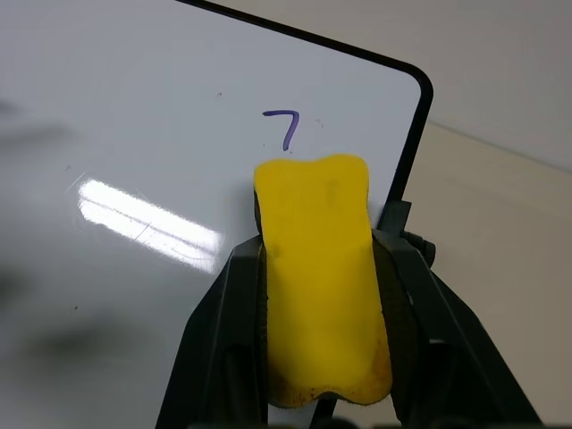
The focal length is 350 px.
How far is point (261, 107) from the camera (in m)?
0.14
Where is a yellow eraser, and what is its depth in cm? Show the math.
Pixel: (317, 287)
Endpoints: (314, 160), (331, 392)
Span in the image = √((331 - 314)² + (392 - 160)²) = 233 px
Physical span ≈ 6.4 cm
Depth = focal length × physical span / span in the image = 350 × 6.4 / 233 = 9.6 cm
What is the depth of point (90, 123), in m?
0.13
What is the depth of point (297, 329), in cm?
8.5
